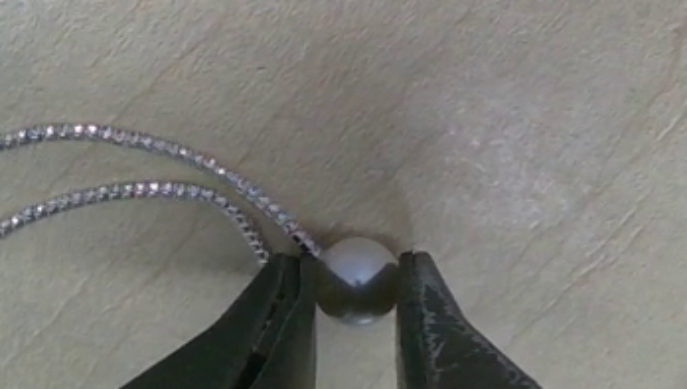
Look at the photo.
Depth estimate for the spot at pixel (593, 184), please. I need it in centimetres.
approx. 15.1 centimetres

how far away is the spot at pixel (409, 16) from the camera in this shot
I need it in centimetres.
approx. 13.4 centimetres

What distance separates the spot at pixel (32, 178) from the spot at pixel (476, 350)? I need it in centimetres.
approx. 8.4 centimetres

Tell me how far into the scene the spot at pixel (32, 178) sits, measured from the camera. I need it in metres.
approx. 0.144 metres

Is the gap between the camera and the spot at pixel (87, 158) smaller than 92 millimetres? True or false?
false

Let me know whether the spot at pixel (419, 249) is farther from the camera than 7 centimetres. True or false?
true

